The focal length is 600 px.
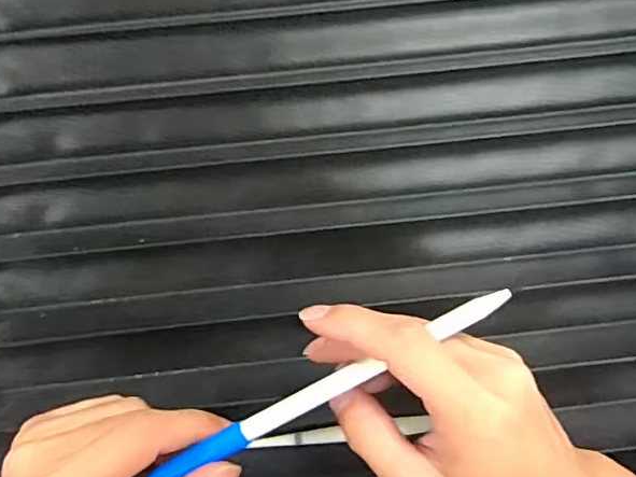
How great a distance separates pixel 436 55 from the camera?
0.393 m

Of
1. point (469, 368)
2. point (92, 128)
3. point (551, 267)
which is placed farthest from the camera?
point (92, 128)

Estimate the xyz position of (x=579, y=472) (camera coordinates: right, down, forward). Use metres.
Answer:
(0.117, 0.104, 0.252)

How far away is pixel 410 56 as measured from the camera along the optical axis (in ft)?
1.297

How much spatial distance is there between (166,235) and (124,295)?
0.044 meters

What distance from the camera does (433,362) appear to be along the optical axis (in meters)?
0.224

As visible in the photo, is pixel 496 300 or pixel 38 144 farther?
pixel 38 144

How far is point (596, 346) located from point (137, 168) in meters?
0.292

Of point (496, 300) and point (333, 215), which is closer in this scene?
point (496, 300)

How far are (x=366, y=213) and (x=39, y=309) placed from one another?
201 millimetres

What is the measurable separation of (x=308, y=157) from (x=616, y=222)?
19.1 cm

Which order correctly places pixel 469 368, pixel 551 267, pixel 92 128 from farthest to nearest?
pixel 92 128 > pixel 551 267 > pixel 469 368

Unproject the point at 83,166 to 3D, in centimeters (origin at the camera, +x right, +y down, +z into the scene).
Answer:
(-14.1, -4.1, 37.8)

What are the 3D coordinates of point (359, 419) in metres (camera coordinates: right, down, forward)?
(0.019, 0.080, 0.254)

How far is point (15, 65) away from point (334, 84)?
19.7cm

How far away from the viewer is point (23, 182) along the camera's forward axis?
1.227ft

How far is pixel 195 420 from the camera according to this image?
0.251m

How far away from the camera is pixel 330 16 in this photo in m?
0.404

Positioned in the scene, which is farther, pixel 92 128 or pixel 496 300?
pixel 92 128

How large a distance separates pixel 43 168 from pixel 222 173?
10.7cm

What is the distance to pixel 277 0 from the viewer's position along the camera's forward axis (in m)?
0.409

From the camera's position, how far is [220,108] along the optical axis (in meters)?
0.393

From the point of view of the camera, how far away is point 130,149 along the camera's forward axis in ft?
1.255
